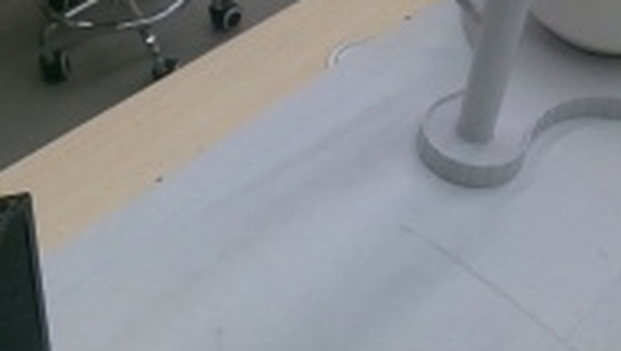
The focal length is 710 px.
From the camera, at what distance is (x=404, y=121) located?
407 mm

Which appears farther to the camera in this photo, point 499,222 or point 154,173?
point 154,173

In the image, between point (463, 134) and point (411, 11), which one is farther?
point (411, 11)

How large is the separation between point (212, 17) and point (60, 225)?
3.773 ft

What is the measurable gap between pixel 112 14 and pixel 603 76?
118.6 cm

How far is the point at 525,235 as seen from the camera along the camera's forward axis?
356 mm

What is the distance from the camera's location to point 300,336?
31.9 centimetres

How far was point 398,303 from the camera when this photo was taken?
0.330 m

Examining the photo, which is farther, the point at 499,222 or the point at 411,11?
the point at 411,11

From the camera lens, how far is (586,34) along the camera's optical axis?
1.303 feet

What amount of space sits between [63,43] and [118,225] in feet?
3.742

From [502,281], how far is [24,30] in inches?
53.66

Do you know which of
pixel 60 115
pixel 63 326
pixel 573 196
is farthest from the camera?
pixel 60 115

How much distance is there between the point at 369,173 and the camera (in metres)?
0.381

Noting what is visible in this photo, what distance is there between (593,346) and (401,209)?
0.366 ft

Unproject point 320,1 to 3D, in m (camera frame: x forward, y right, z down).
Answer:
(0.513, 0.007, -0.126)

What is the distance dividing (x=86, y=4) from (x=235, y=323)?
3.711 feet

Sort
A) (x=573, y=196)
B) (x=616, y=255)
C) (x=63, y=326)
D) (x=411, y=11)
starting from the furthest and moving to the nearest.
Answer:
1. (x=411, y=11)
2. (x=573, y=196)
3. (x=616, y=255)
4. (x=63, y=326)

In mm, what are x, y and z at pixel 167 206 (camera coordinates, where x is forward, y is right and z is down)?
(366, -74, 16)

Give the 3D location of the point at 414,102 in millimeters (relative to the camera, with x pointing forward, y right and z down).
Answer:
(417, 61, -43)

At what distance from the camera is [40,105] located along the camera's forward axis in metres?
1.323

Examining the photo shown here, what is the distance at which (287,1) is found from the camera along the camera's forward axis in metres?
1.545

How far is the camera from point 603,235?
0.357m
